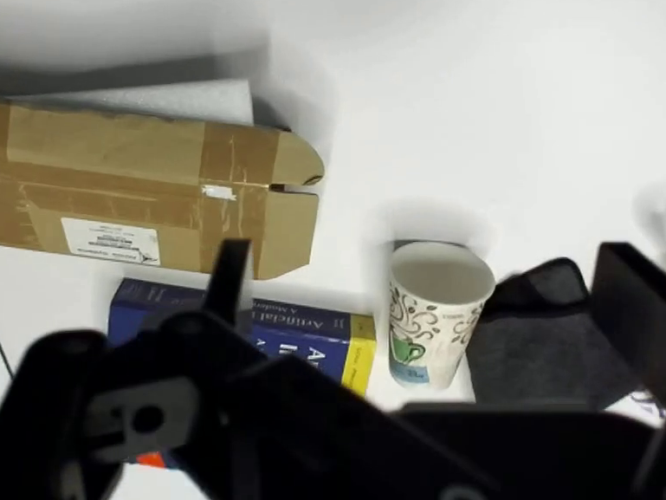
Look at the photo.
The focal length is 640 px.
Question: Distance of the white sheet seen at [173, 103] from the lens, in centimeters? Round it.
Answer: 46 cm

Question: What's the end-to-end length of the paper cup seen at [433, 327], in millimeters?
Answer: 131 mm

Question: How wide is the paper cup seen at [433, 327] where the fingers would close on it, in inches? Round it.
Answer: 3 in

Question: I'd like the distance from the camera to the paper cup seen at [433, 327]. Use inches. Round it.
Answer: 20 in

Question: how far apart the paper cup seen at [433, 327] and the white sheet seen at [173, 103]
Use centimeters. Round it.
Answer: 27 cm

